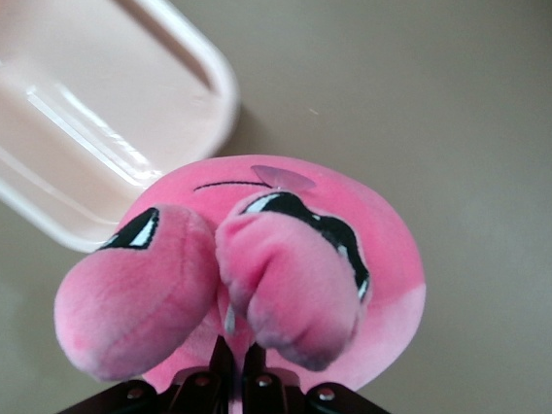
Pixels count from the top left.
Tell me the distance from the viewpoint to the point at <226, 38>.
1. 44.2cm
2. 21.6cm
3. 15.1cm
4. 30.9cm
1
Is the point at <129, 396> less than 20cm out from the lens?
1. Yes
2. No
1
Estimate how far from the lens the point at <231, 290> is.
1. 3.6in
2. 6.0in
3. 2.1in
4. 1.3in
2
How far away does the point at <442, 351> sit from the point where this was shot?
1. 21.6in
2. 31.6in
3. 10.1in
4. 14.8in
1
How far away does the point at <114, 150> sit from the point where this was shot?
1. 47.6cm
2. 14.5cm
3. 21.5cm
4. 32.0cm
1
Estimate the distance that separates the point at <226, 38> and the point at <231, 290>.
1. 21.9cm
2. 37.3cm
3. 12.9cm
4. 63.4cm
2
